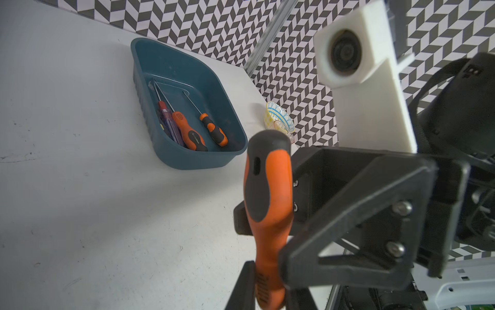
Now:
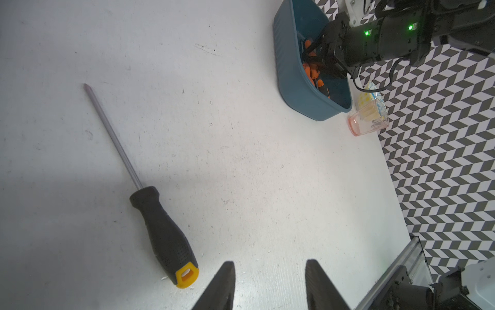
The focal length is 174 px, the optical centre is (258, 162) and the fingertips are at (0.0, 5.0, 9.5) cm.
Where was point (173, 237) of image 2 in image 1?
out of view
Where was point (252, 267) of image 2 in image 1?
out of view
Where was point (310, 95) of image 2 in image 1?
[195, 157]
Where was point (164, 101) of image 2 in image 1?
out of view
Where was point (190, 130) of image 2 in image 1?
out of view
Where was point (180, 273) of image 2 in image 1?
out of view
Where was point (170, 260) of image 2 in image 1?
out of view
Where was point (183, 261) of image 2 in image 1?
out of view
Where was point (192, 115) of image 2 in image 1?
out of view
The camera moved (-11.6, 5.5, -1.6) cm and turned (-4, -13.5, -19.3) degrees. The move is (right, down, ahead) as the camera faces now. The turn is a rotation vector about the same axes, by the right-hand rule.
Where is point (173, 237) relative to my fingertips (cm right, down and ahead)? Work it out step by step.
Same point in image 1: out of view, so can't triangulate
Estimated depth: about 14.7 cm
Right of the camera: about -7.2 cm
Down from the camera: about 6.0 cm
From the fingertips = (right, down, depth) - fingertips = (-7.2, 6.0, 14.7) - (0.0, 5.0, 9.5) = (-7.2, 1.0, 5.2) cm
Between the fingers? no
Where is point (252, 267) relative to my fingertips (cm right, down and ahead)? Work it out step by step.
Same point in image 1: out of view, so can't triangulate
Estimated depth: about 20.6 cm
Right of the camera: about -0.7 cm
Down from the camera: about 11.6 cm
From the fingertips = (right, down, depth) - fingertips = (-0.7, 11.6, 20.6) - (0.0, 5.0, 9.5) = (-0.7, 6.6, 11.1) cm
Between the fingers? no
